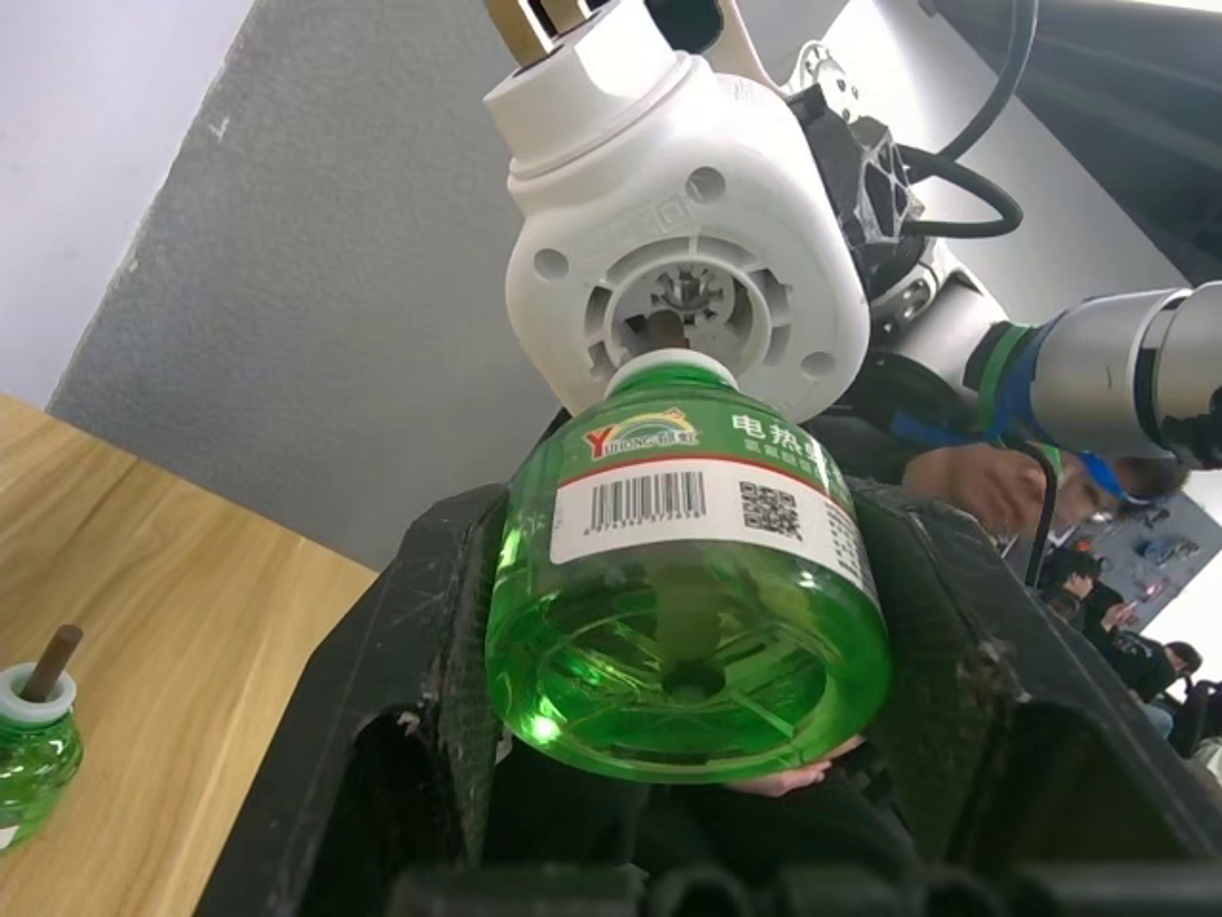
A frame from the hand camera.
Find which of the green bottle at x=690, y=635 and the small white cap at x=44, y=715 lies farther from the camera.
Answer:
The small white cap
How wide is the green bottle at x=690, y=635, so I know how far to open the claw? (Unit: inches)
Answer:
1.4 in
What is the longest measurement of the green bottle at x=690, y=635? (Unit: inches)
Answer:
2.3 in
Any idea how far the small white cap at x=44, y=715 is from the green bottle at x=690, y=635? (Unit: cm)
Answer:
24.5 cm
